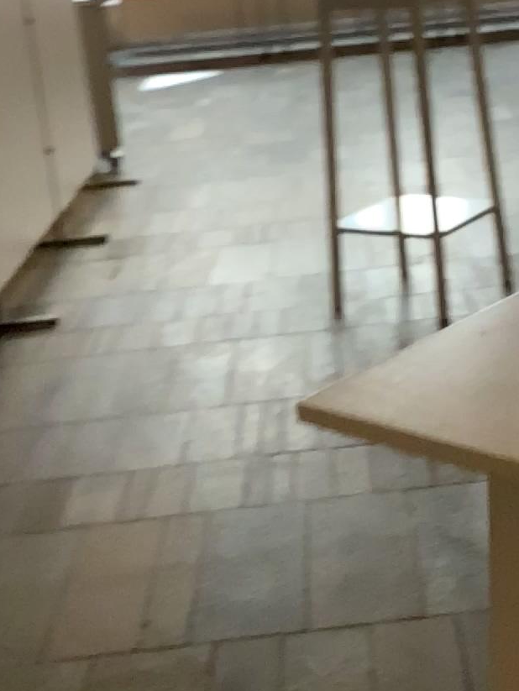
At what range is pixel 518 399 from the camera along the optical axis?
3.04 ft

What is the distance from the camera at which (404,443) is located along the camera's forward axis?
3.05ft

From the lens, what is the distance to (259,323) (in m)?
4.80

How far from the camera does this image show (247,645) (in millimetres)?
2905

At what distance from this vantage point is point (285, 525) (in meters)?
3.38

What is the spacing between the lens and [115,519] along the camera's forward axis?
11.6ft
